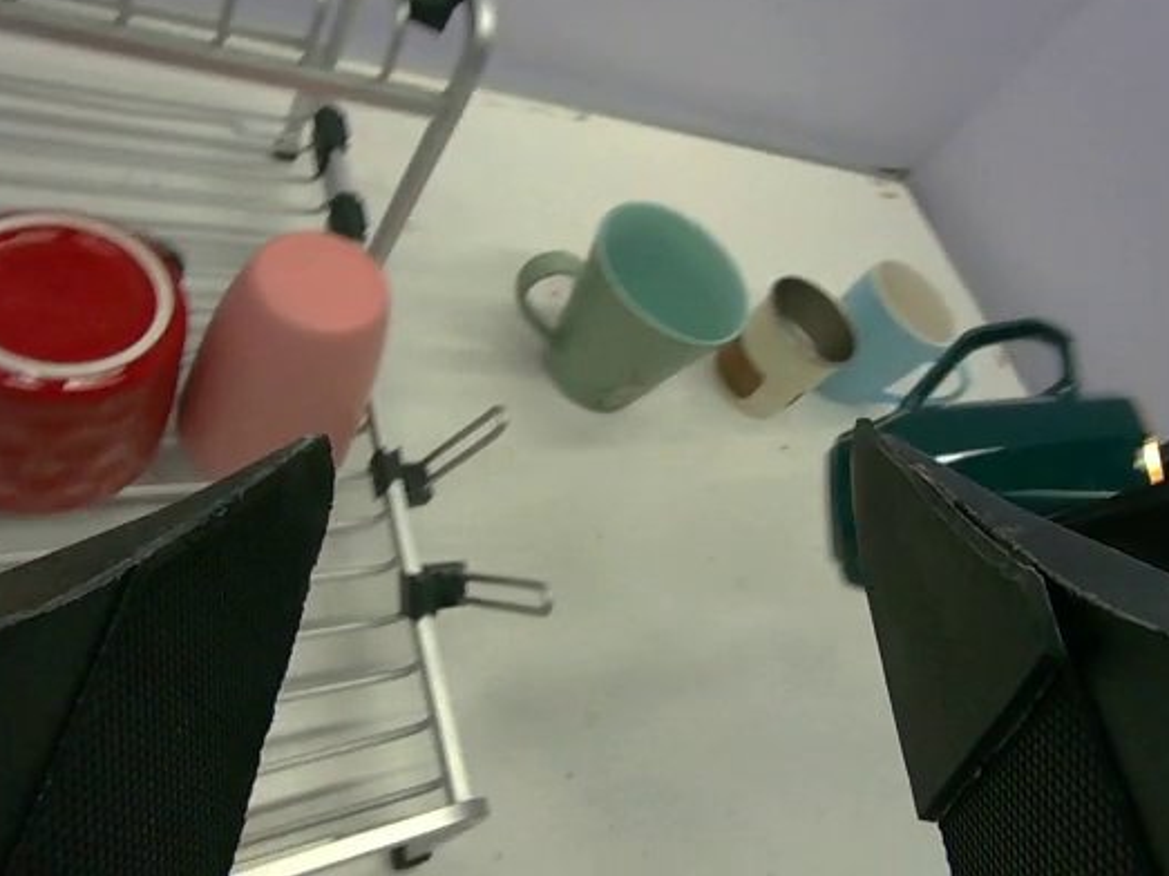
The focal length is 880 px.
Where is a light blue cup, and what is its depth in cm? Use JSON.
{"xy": [904, 329], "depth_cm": 63.0}
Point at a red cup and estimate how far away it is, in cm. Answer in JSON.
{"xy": [50, 313], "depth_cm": 29.2}
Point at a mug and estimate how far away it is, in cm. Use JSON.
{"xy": [611, 340], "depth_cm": 50.9}
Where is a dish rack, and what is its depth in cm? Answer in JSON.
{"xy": [363, 776], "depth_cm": 38.0}
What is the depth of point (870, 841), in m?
0.490
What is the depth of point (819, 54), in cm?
85.2
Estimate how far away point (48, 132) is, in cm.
48.1
